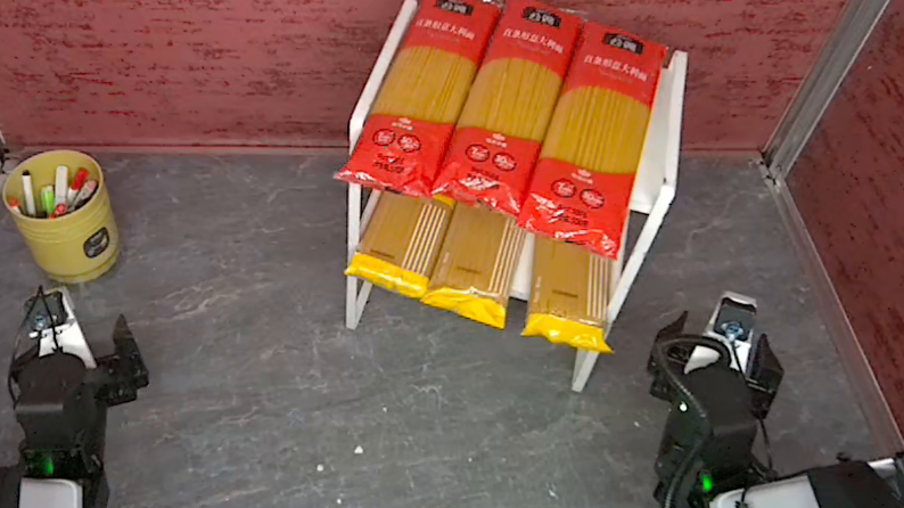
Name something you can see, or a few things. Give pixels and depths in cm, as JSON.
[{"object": "yellow pen holder cup", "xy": [63, 213], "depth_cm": 95.3}]
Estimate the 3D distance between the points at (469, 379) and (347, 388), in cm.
14.8
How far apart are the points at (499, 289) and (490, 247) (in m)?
0.06
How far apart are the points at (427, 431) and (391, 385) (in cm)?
7.1
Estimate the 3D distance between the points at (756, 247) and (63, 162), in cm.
92.7
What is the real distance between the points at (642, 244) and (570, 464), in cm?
30.7
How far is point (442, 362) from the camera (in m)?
1.02
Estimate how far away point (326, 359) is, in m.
1.02
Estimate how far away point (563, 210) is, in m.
0.70
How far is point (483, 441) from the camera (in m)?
0.95
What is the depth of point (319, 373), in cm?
100.1
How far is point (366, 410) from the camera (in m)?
0.97
